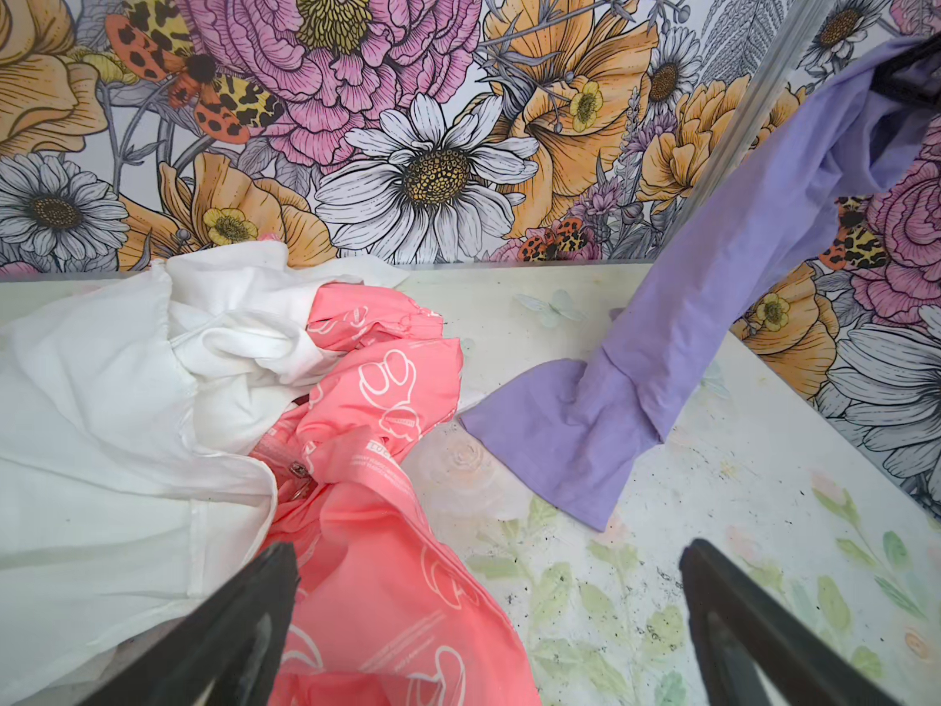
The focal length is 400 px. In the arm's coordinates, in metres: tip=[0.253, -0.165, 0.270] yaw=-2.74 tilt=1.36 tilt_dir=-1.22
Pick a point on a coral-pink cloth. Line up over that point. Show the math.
Coral-pink cloth: at (400, 633)
Going straight down, the gripper lands at: (428, 688)
Gap right in the picture ≈ -0.013 m
Gap up in the picture ≈ 0.018 m
Picture right, in the arm's axes = (cos(yaw), sin(yaw)) = (cos(-2.74), sin(-2.74)) = (-0.920, -0.391)
Picture up, in the arm's axes = (-sin(yaw), cos(yaw)) = (0.391, -0.920)
Move = gap right * picture right + gap up * picture up = -0.013 * (-0.920, -0.391) + 0.018 * (0.391, -0.920) = (0.019, -0.011) m
New position = tip + move = (0.253, -0.165) + (0.019, -0.011) = (0.272, -0.176) m
Distance to move = sqrt(0.019^2 + (-0.011)^2) = 0.022 m
Already lined up (within 0.02 m)? 0.022 >= 0.02, so no
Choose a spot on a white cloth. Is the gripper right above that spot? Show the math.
White cloth: at (106, 506)
Going straight down, the gripper lands at: (428, 688)
Gap right in the picture ≈ -0.179 m
Gap up in the picture ≈ 0.075 m
Picture right, in the arm's axes = (cos(yaw), sin(yaw)) = (cos(-2.74), sin(-2.74)) = (-0.920, -0.391)
Picture up, in the arm's axes = (-sin(yaw), cos(yaw)) = (0.391, -0.920)
Move = gap right * picture right + gap up * picture up = -0.179 * (-0.920, -0.391) + 0.075 * (0.391, -0.920) = (0.194, 0.001) m
New position = tip + move = (0.253, -0.165) + (0.194, 0.001) = (0.447, -0.164) m
Distance to move = sqrt(0.194^2 + 0.001^2) = 0.194 m
Lined up (within 0.02 m)? 0.194 >= 0.02, so no
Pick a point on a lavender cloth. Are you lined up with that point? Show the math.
Lavender cloth: at (569, 425)
Going straight down, the gripper lands at: (428, 688)
Gap right in the picture ≈ 0.159 m
Gap up in the picture ≈ 0.269 m
Picture right, in the arm's axes = (cos(yaw), sin(yaw)) = (cos(-2.74), sin(-2.74)) = (-0.920, -0.391)
Picture up, in the arm's axes = (-sin(yaw), cos(yaw)) = (0.391, -0.920)
Move = gap right * picture right + gap up * picture up = 0.159 * (-0.920, -0.391) + 0.269 * (0.391, -0.920) = (-0.041, -0.310) m
New position = tip + move = (0.253, -0.165) + (-0.041, -0.310) = (0.212, -0.475) m
Distance to move = sqrt((-0.041)^2 + (-0.310)^2) = 0.313 m
Lined up (within 0.02 m)? 0.313 >= 0.02, so no
